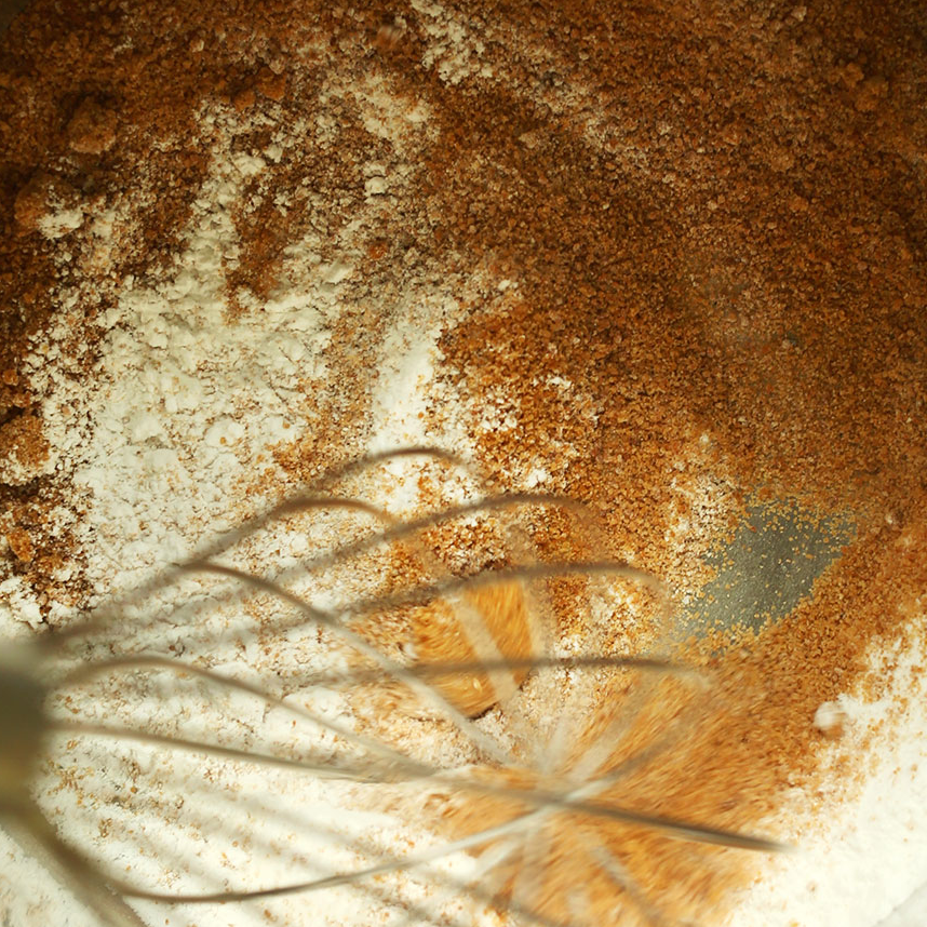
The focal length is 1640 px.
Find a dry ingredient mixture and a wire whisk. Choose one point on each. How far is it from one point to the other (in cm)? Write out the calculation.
Dry ingredient mixture: pixel (509, 241), depth ≈ 21.9 cm
Wire whisk: pixel (390, 791), depth ≈ 22.0 cm
Gap across the image ≈ 7.5 cm
Depth gap = 22.0 - 21.9 = 0.1 cm
Straight-line distance = sqrt(gap across the image^2 + depth gap^2) = sqrt(7.5^2 + 0.1^2) = 7.5 cm
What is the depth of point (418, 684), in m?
0.224
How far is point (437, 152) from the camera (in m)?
0.215
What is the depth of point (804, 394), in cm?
21.4
